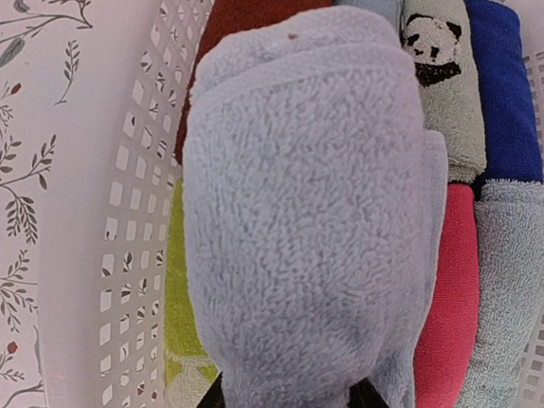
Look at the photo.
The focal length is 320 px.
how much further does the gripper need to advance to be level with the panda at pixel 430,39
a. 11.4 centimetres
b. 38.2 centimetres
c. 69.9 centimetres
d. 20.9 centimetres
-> a
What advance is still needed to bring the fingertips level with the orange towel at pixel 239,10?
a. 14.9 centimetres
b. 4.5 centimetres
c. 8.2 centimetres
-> c
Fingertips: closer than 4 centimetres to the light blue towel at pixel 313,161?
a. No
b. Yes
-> a
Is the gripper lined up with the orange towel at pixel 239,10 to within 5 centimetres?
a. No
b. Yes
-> a
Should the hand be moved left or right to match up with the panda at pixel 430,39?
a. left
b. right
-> b
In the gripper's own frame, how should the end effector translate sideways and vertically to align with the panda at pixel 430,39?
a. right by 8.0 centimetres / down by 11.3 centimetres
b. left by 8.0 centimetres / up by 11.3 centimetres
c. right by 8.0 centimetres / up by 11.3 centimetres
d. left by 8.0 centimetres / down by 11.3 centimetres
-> c
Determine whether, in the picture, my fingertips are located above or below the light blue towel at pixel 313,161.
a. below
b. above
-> a
